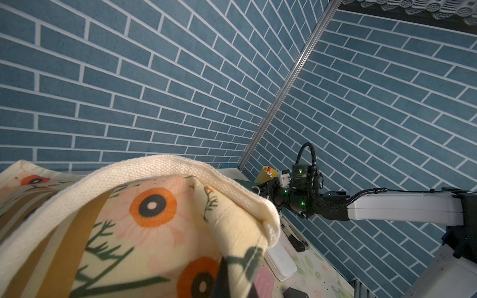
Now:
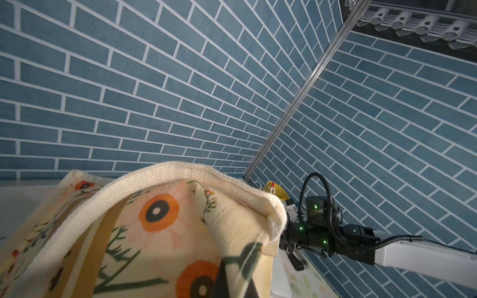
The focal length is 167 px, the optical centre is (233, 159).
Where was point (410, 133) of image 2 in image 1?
[401, 106]
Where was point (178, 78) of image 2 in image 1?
[164, 56]
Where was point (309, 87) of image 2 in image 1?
[299, 69]
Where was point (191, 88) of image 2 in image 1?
[179, 68]
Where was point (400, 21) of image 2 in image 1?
out of view
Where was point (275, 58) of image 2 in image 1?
[264, 38]
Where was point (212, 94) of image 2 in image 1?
[201, 75]
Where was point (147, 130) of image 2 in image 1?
[135, 115]
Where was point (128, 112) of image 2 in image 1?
[112, 94]
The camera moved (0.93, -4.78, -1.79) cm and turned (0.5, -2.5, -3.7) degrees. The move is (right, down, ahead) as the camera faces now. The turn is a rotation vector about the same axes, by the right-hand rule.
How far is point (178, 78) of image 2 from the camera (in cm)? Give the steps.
Same point in image 1: (164, 56)
Lens distortion: small, but non-square pixels can throw off triangulation
Depth ≈ 46.7 cm
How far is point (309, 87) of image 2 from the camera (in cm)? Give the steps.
Same point in image 1: (299, 69)
Lens distortion: small, but non-square pixels can throw off triangulation
Depth ≈ 83.0 cm
